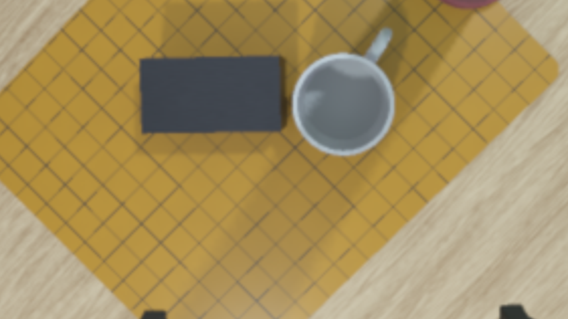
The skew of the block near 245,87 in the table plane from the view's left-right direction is 1 deg.
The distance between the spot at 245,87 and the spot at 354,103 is 4.3 in.
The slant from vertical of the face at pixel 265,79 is 90 deg.
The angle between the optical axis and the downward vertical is 9 deg.
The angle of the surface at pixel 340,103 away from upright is 90 deg.
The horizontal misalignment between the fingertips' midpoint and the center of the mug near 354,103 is 2.2 in.
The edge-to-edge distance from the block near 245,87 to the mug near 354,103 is 0.4 in.
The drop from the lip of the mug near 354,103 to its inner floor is 2.9 in.
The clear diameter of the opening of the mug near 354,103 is 2.9 in.
